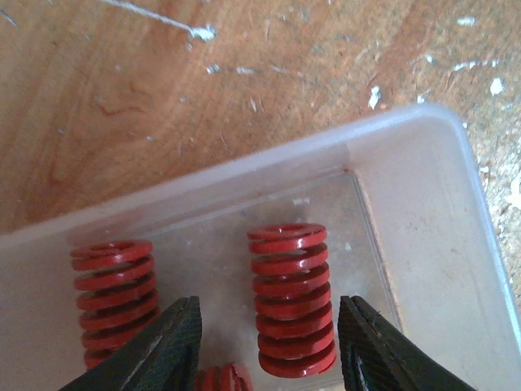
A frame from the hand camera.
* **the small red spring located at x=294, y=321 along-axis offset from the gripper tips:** 1.0 centimetres
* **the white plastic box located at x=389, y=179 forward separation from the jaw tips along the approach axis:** 5.4 centimetres
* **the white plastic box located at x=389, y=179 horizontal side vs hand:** Right
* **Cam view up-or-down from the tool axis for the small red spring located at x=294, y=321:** Down
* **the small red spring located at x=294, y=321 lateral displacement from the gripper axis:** Right: 0.9 centimetres
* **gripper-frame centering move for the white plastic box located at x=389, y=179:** Right: 5.1 centimetres, up: 2.1 centimetres
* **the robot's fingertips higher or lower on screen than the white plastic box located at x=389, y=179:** Lower
